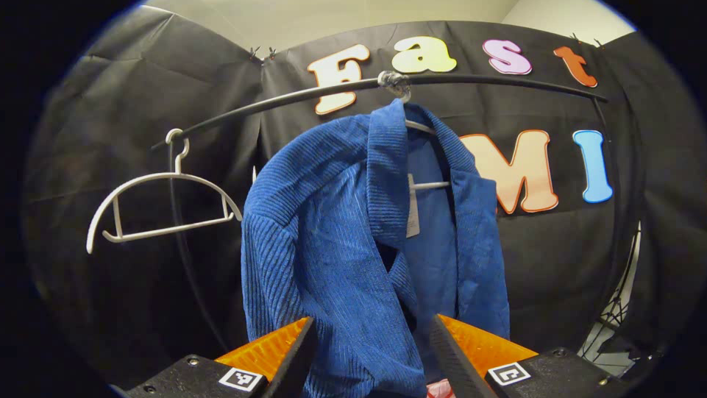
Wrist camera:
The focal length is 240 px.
### Tell me the distance from the viewpoint to the hanging blue ribbed-knit jacket located at (355, 254). Answer in a sentence.
The estimated depth of the hanging blue ribbed-knit jacket located at (355, 254) from the camera is 17.9 centimetres.

### Pick the nearer of the spot at pixel (491, 254) and the spot at pixel (229, 178). Answer in a sentence.
Checking the spot at pixel (491, 254) against the spot at pixel (229, 178), the one with less depth is the spot at pixel (491, 254).

